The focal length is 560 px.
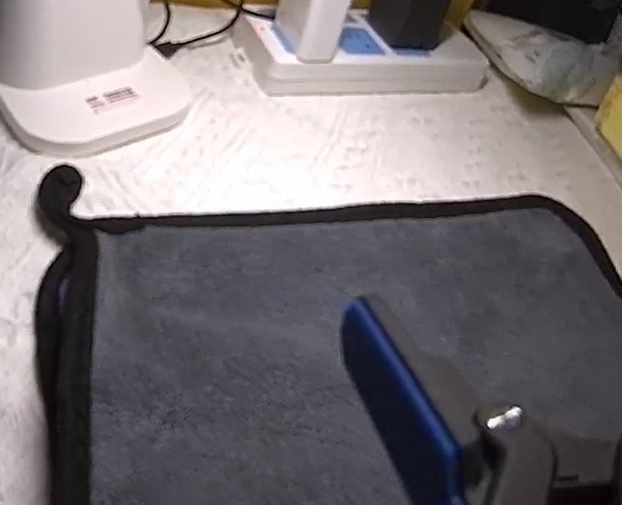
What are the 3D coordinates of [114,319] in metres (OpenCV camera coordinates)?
(-0.068, 0.025, 0.189)

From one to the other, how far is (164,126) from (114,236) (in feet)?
0.28

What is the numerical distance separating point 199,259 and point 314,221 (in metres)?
0.06

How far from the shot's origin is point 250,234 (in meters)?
0.25

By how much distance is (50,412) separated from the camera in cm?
16.8

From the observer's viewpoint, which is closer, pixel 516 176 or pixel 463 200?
pixel 463 200

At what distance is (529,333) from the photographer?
0.26 meters

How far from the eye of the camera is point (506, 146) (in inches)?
14.80

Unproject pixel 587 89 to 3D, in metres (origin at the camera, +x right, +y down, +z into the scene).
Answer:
(0.230, -0.114, 0.397)

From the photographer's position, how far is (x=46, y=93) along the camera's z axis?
257mm

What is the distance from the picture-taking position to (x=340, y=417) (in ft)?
0.66

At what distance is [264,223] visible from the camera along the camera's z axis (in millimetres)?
255

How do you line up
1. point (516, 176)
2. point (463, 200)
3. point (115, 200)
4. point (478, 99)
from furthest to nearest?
point (478, 99)
point (516, 176)
point (463, 200)
point (115, 200)

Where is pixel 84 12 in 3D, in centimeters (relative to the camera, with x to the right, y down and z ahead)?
(-10.9, -11.9, 24.1)

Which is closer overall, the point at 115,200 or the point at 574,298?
the point at 115,200

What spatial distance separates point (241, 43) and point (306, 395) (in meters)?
0.24

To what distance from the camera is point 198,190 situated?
0.26 metres

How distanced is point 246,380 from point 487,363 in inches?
4.37

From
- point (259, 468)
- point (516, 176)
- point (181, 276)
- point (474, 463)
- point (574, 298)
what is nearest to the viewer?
point (474, 463)

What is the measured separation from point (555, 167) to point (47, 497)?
0.37 m

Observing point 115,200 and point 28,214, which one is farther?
point 115,200

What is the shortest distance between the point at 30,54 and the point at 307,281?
17.5 cm

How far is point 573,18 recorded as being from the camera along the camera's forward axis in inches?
19.96
